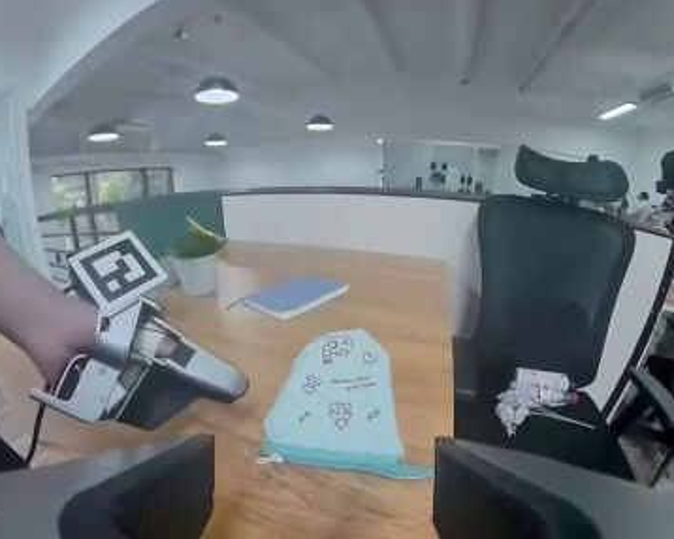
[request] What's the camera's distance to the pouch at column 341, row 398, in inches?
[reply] 11.2
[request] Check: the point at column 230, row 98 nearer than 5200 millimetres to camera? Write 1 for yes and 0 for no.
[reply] 1
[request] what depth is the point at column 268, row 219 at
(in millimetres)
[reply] 1174
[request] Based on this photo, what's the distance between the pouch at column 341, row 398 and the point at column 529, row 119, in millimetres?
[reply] 6421
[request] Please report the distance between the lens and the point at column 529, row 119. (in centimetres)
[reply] 460.1
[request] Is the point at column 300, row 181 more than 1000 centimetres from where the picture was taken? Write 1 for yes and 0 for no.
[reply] 0
